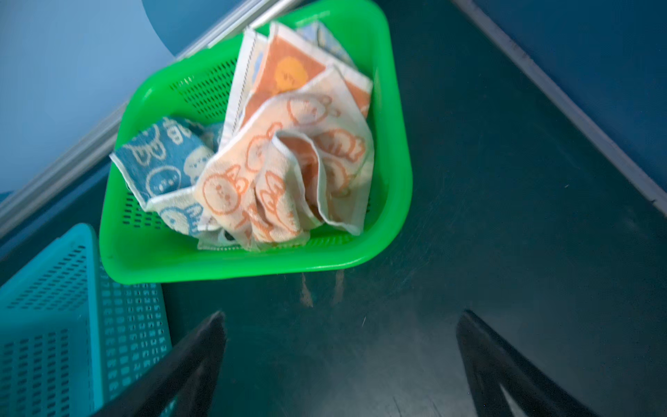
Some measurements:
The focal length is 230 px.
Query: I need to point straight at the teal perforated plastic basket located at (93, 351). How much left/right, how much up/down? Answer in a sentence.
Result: The move is 9.6 inches to the left and 6.0 inches down.
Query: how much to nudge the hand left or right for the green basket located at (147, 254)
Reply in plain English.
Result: Roughly 8.9 inches to the left for the green basket located at (147, 254).
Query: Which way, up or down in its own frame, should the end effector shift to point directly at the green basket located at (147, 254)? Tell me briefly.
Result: Shift down.
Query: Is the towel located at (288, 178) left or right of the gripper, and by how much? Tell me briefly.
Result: Something like 1.5 inches to the left.
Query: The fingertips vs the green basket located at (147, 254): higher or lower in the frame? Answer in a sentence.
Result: In the frame, the fingertips appear lower than the green basket located at (147, 254).
